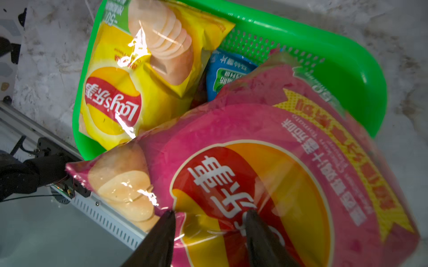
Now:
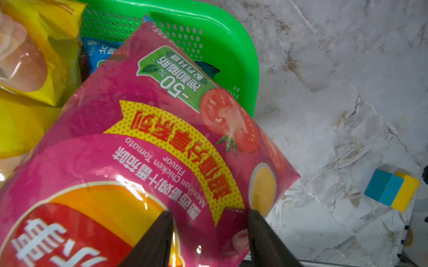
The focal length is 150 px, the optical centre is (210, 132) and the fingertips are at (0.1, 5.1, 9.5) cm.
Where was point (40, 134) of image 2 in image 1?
[168, 117]
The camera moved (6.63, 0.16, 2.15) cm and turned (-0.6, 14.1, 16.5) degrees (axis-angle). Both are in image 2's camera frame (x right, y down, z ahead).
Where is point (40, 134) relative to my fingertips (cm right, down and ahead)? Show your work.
Same point in image 1: (168, 117)
Lens distortion: small
With the camera's turn undone = (168, 117) rotated by (0.6, -14.1, -16.5) degrees = (122, 133)
Disparity in x = 122 − 40 = 82 px
Pixels from centre = 122 − 210 = -88 px
Depth = (focal length × move right − pixels from centre × move ahead) ÷ disparity = (150 × 6.63 − (-88) × 2.15) ÷ 82 = (994.5 − (-189.2)) ÷ 82 = 1183.7 ÷ 82 = 14.4 cm
Right of the camera = (x − centre x) × depth ÷ focal length = (40 − 210) × 14.4 ÷ 150 = -16.3 cm
Down from the camera = (y − centre y) × depth ÷ focal length = (134 − 132) × 14.4 ÷ 150 = 0.2 cm
From the fingertips = (right, down, depth) − fingertips = (-16.3, 0.2, 14.4) − (0.1, 5.1, 9.5) = (-16.4, -4.9, 4.9) cm
Would closing now pinch that exact spot? no
